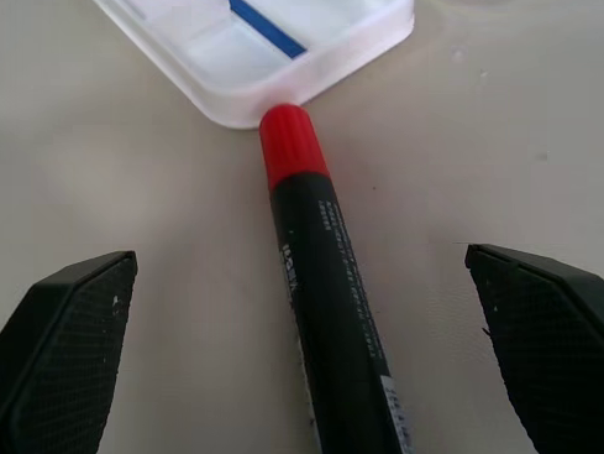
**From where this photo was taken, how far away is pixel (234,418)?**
about 11.4 centimeters

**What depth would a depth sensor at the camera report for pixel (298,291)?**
about 11.4 centimeters

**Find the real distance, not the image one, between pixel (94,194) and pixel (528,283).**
about 13.7 centimeters

